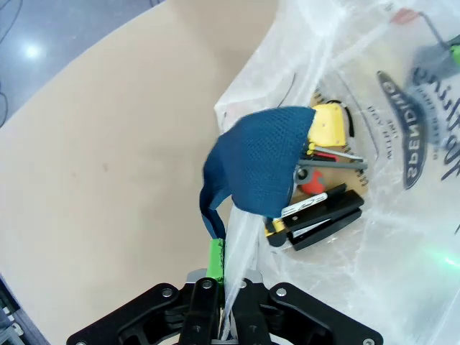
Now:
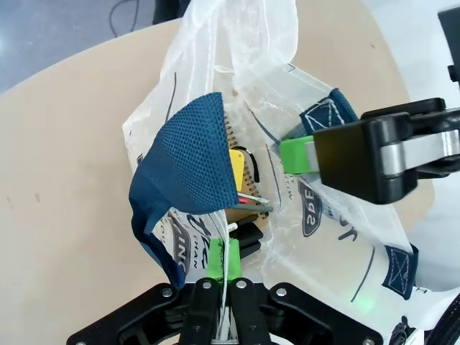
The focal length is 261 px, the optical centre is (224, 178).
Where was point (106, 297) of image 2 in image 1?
[178, 252]
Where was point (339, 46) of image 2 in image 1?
out of view
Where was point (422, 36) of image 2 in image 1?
out of view
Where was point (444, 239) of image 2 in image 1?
out of view
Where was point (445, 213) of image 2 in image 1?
out of view
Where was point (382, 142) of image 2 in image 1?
moved
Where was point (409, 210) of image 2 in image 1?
out of view
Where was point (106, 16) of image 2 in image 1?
out of view
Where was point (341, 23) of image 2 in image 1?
out of view
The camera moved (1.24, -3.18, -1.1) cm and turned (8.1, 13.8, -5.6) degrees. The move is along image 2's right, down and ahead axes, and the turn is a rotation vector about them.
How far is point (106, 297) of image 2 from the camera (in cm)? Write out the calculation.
In image 1: (178, 252)
Lens distortion: too large to triangulate
Estimated depth ≈ 34.7 cm
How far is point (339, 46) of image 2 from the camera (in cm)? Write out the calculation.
In image 1: out of view, so can't triangulate
Estimated depth ≈ 51.5 cm
